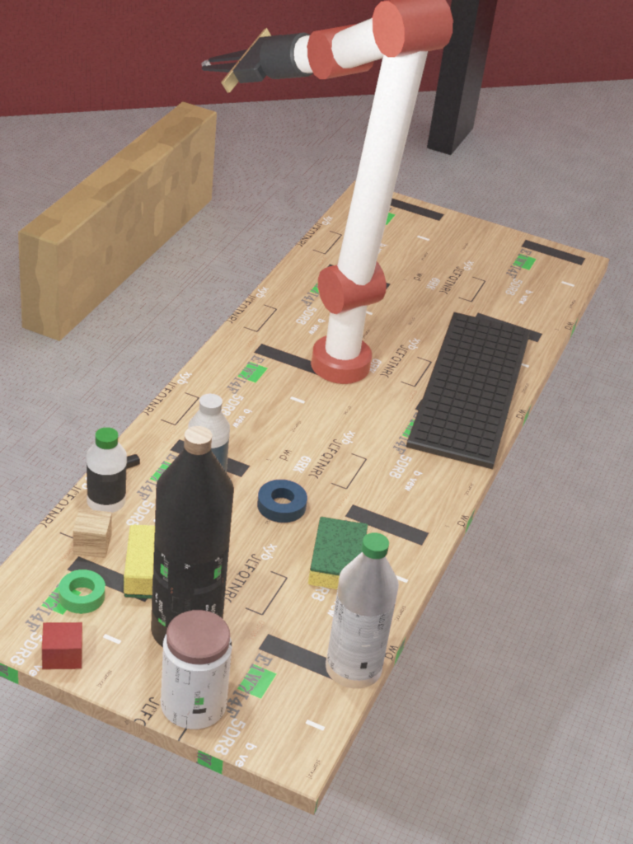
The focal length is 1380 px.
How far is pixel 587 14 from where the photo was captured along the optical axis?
4.388 meters

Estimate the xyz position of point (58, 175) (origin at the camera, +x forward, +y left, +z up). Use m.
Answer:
(3.745, 0.700, 0.671)

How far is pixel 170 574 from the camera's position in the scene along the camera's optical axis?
5.209 feet

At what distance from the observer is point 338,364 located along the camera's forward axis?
2094 millimetres

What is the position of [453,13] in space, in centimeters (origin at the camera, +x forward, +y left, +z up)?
(380.8, -37.9, 112.9)

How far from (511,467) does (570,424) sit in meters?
0.229

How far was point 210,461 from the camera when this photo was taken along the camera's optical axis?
151.8 centimetres

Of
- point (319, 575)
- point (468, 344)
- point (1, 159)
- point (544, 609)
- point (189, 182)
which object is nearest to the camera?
point (319, 575)

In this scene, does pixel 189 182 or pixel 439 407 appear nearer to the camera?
pixel 439 407

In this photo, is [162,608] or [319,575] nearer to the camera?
[162,608]

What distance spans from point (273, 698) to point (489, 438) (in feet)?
1.911

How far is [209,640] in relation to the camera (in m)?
1.521

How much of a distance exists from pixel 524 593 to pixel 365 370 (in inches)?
30.82

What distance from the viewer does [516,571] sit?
8.978ft

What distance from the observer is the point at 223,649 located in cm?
151.8

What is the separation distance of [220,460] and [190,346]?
137.5 cm

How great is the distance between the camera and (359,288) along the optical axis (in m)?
2.017
